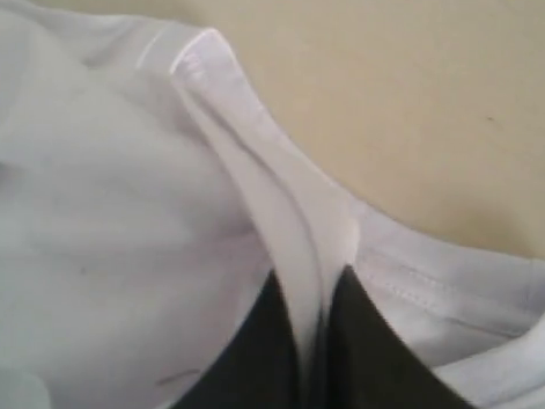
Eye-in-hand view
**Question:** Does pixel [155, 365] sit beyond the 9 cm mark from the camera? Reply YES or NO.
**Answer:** YES

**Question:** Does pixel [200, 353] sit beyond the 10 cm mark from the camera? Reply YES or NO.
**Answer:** YES

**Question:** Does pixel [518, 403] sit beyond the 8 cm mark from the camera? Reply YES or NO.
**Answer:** YES

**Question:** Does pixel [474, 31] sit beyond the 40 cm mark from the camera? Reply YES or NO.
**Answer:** NO

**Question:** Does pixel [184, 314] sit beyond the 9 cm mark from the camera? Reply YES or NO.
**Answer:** YES

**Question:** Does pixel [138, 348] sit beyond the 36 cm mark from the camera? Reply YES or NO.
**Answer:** NO

